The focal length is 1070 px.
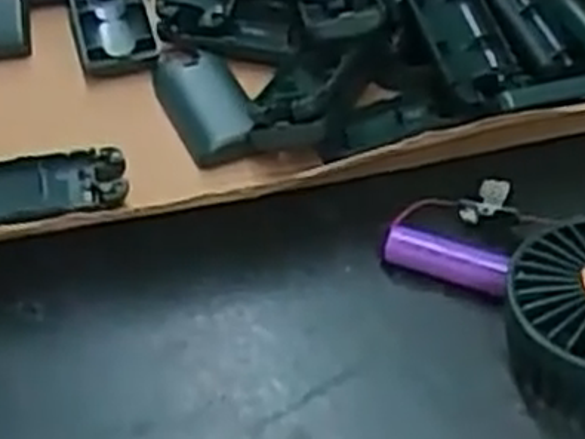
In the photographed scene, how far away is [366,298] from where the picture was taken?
509 mm

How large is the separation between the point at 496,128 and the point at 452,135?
29mm

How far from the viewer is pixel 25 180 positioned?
0.553 meters

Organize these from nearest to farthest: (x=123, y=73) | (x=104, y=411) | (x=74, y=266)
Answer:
(x=104, y=411)
(x=74, y=266)
(x=123, y=73)

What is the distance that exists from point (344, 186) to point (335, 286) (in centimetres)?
6.4

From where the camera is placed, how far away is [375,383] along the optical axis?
47.3 centimetres

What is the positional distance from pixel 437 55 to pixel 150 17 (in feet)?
0.610

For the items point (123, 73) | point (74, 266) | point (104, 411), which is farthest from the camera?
point (123, 73)

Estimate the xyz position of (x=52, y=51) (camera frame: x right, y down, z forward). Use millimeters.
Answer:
(-147, -103, 655)

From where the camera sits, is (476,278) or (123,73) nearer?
(476,278)

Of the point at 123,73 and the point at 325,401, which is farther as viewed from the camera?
the point at 123,73

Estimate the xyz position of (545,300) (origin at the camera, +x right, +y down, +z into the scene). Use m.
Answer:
(0.105, 0.033, 0.448)

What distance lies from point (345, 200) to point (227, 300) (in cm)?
8.4

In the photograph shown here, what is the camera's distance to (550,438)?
1.483 ft

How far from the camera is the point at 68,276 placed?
0.529 metres

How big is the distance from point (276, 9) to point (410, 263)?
217 mm

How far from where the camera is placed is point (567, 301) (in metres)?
0.447

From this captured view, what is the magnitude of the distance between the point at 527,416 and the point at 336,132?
7.10 inches

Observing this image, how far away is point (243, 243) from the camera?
543mm

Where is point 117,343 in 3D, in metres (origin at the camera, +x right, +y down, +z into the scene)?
(-0.079, 0.056, 0.496)

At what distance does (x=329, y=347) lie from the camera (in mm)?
488

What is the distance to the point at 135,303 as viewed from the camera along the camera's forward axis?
0.516m
